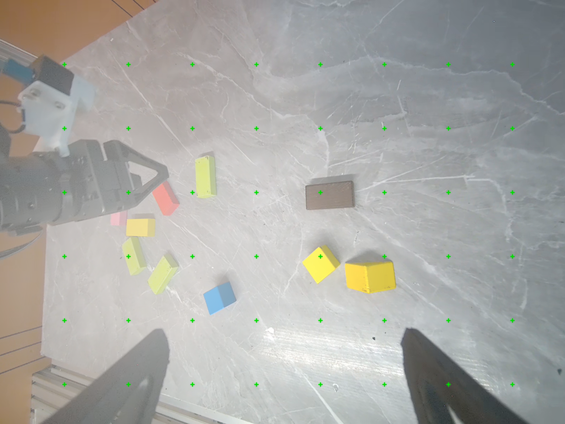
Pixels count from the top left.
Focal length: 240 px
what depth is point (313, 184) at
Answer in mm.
321

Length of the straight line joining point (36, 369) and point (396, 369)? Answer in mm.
839

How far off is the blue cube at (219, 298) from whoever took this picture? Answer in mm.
340

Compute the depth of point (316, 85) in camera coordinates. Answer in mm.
325

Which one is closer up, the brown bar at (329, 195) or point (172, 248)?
brown bar at (329, 195)

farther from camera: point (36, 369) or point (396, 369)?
point (36, 369)

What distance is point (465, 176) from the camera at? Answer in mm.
250

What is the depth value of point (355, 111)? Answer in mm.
301

